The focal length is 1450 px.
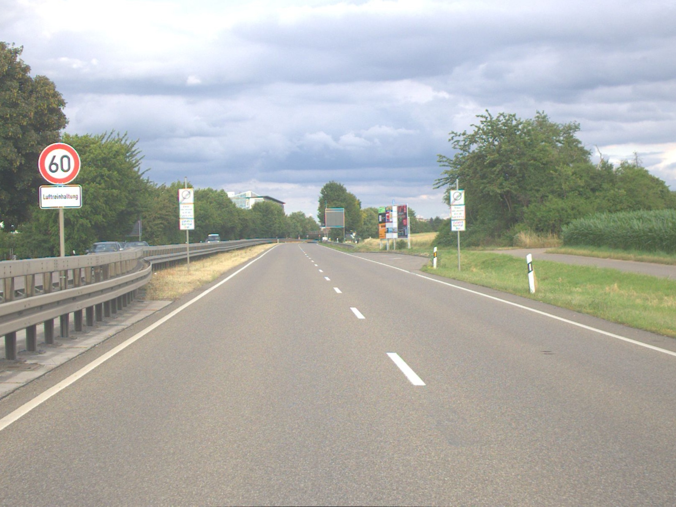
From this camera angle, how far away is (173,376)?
15.4 meters

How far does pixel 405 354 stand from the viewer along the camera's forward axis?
1840 cm

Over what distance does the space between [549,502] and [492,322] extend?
16.9 m

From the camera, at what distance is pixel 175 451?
10.0 m

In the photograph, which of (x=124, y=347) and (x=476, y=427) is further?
(x=124, y=347)

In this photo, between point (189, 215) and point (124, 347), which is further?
point (189, 215)

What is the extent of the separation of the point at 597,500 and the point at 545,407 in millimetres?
4479

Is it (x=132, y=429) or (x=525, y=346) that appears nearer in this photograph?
(x=132, y=429)

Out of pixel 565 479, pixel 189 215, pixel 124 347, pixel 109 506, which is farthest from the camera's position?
pixel 189 215

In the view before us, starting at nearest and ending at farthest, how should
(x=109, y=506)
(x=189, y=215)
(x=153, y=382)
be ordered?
(x=109, y=506)
(x=153, y=382)
(x=189, y=215)

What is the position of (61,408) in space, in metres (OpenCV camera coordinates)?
(-2.41, 1.34, 12.58)

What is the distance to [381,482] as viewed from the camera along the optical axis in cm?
895

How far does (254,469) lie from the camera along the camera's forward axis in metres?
9.31

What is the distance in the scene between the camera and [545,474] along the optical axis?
9.28 meters

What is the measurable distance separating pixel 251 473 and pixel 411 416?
3196 millimetres

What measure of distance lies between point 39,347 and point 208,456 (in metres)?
8.92

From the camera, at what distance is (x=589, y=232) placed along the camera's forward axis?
75392mm

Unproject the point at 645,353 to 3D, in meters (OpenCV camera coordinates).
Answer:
(3.93, 1.27, 18.54)

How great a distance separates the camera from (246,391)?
14.0 meters

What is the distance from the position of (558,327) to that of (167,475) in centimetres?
1519

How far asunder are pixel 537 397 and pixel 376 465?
4392mm

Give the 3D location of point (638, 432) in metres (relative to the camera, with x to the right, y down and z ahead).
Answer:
(2.31, 1.36, 11.16)

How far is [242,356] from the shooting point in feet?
59.0
